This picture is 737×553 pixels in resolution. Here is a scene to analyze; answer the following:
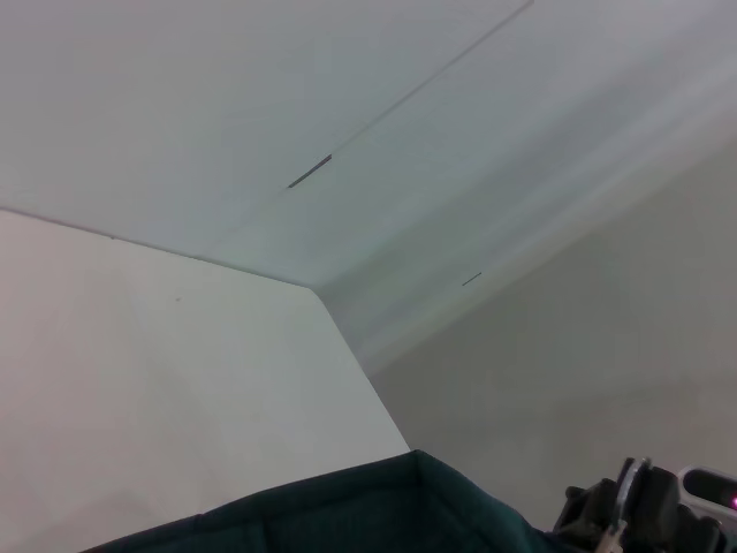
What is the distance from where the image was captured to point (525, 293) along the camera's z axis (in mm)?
1588

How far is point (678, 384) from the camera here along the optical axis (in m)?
1.528

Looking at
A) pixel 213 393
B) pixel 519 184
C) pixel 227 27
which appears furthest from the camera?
pixel 519 184

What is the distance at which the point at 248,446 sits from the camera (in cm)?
49.3

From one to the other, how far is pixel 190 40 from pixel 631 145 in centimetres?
83.6

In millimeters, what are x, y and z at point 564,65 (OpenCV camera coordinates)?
(188, -199, 654)

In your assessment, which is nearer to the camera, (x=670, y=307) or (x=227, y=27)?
(x=227, y=27)

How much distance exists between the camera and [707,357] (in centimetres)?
151.4

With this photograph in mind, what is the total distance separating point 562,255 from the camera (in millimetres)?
1571

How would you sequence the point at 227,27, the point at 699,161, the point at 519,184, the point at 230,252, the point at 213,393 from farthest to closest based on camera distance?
the point at 699,161, the point at 519,184, the point at 230,252, the point at 213,393, the point at 227,27

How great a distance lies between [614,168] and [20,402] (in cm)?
99.0

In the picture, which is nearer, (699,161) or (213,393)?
(213,393)

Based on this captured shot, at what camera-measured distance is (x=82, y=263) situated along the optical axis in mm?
445

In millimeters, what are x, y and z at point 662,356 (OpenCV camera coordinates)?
(653, 167, 1533)

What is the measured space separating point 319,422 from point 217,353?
5.17 inches

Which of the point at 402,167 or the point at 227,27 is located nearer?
the point at 227,27

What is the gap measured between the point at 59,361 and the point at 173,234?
7.04 inches

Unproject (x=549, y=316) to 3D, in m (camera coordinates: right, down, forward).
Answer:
(0.423, 0.082, 1.579)

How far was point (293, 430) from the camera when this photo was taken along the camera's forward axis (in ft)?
1.852

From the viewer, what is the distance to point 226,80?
16.11 inches

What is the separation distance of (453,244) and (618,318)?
2.363 feet

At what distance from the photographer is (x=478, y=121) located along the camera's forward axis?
26.03 inches

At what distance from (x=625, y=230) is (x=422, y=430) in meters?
0.640
